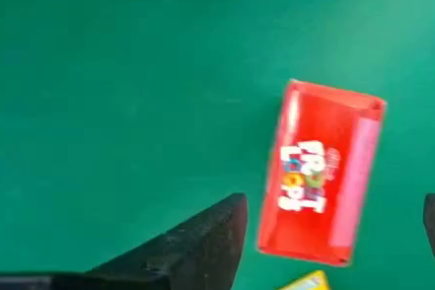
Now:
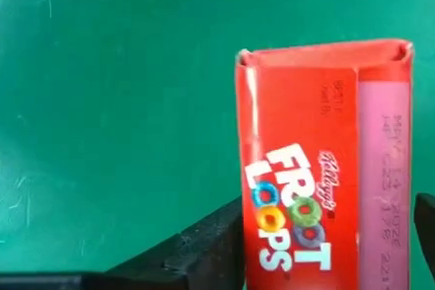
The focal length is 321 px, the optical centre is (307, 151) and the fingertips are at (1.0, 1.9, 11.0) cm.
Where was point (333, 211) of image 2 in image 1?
[331, 181]
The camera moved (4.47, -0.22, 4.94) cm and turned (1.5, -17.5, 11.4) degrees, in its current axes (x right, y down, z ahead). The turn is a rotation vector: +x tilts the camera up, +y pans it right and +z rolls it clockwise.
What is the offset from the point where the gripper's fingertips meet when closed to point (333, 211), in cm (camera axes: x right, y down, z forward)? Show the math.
In image 1: (331, 181)
Lens distortion: small
Without the rotation = (331, 181) rotated by (-1.5, 17.5, -11.4) degrees = (442, 176)
Parallax in x = 442 - 333 = 109 px
Pixels from centre = 442 - 307 = 135 px
Depth = (focal length × move right - pixels from centre × move ahead) / parallax = (321 × 4.47 - 135 × 4.94) / 109 = (1434.87 - 666.9) / 109 = 767.97 / 109 = 7.0 cm
Right of the camera = (x - centre x) × depth / focal length = (333 - 307) × 7.0 / 321 = 0.6 cm
Down from the camera = (y - centre y) × depth / focal length = (211 - 151) × 7.0 / 321 = 1.3 cm
Offset = (right, down, depth) - fingertips = (0.6, 1.3, 7.0) - (1.0, 1.9, 11.0) = (-0.4, -0.6, -4.0) cm
Would closing now pinch that exact spot? no
